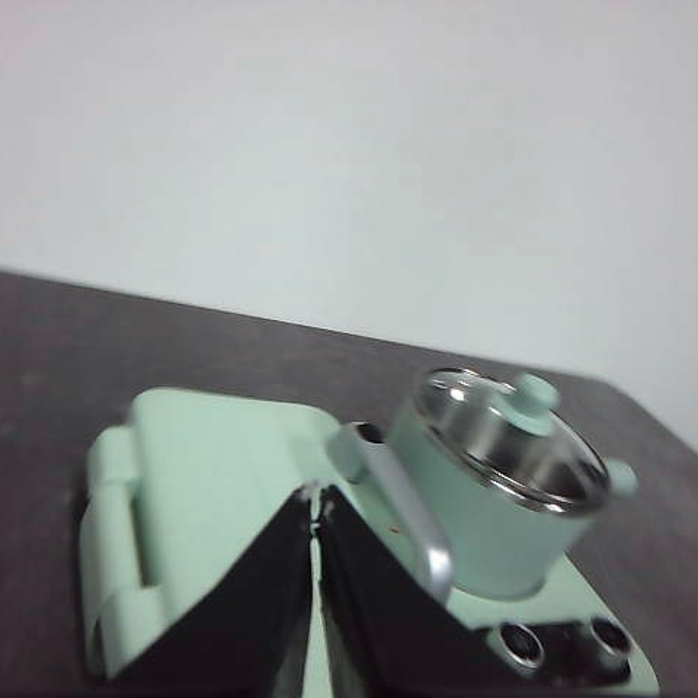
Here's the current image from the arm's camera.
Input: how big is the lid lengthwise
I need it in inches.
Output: 5.9 inches
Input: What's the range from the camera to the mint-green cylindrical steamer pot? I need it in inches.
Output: 16.6 inches
